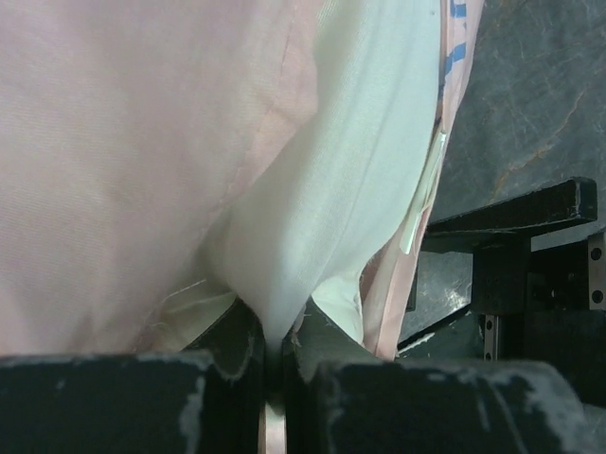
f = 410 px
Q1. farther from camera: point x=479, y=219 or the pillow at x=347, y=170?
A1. point x=479, y=219

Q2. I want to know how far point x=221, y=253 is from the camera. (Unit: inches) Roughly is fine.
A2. approx. 5 in

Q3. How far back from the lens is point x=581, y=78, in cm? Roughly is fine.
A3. approx. 41 cm

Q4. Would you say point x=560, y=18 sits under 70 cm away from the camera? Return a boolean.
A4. true

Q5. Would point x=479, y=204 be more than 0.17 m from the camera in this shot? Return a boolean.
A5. true

